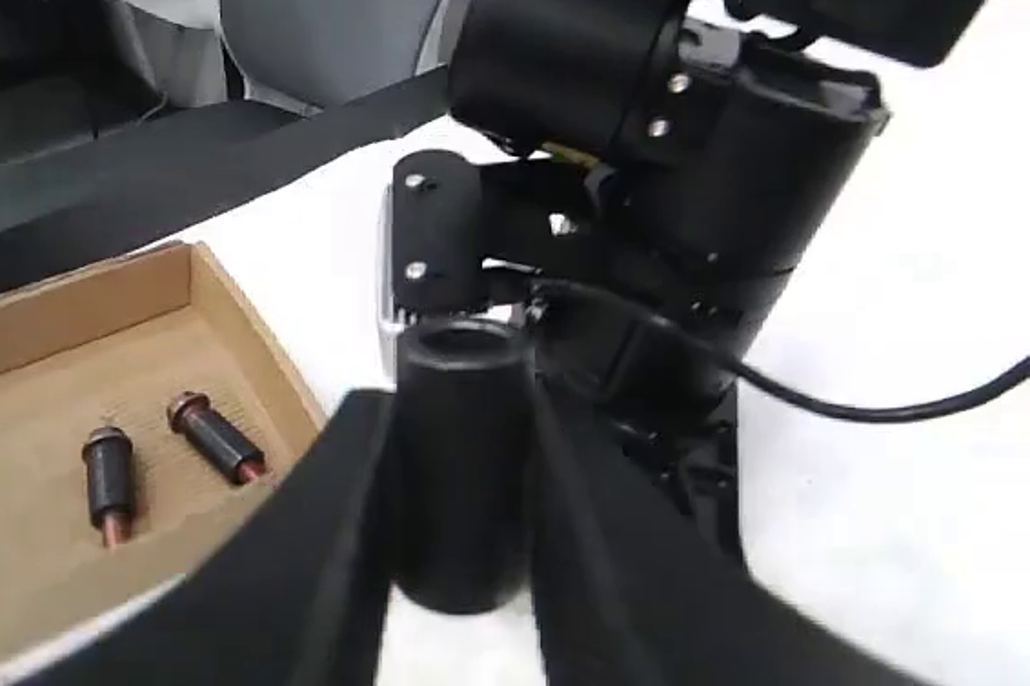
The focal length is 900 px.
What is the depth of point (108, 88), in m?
2.039
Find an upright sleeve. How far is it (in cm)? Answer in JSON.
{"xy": [459, 508], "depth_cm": 10.6}
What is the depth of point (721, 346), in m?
0.250
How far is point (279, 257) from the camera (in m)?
0.512
